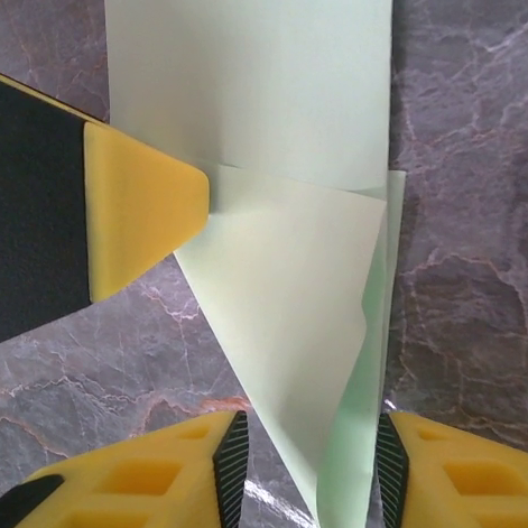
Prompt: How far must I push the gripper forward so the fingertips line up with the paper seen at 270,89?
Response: That'd be 0.047 metres.

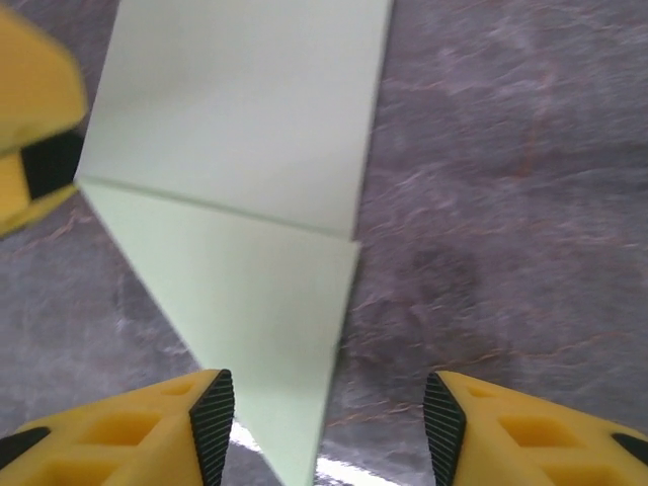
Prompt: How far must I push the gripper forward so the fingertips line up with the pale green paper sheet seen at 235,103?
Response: That'd be 0.099 metres.

